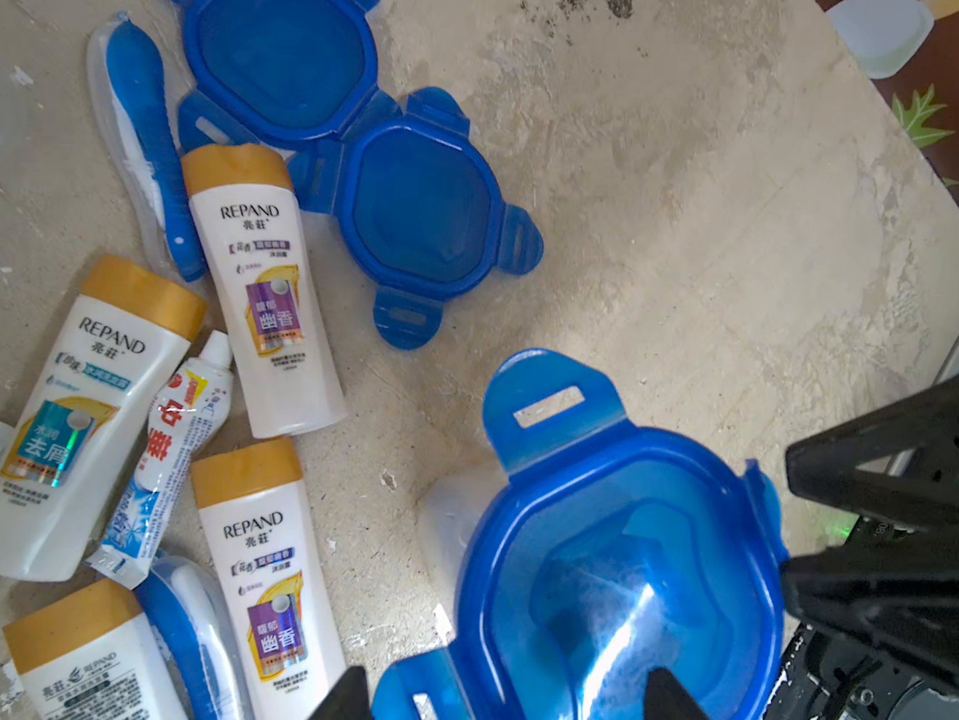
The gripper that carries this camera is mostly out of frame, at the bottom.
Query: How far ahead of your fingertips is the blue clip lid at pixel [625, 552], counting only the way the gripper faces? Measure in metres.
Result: Measured along the approach axis, the fingertips are short of the blue clip lid at pixel [625, 552] by 0.028m.
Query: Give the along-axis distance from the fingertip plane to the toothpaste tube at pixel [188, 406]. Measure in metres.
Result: Counting only the direction the gripper points, the toothpaste tube at pixel [188, 406] is ahead of the jaw tips by 0.127m.
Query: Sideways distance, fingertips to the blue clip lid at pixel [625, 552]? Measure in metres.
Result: I need to move sideways to line up with the blue clip lid at pixel [625, 552], and the move is 0.028m right.
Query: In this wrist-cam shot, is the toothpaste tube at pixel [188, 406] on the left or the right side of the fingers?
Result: To grasp the toothpaste tube at pixel [188, 406], the jaws have to slide left.
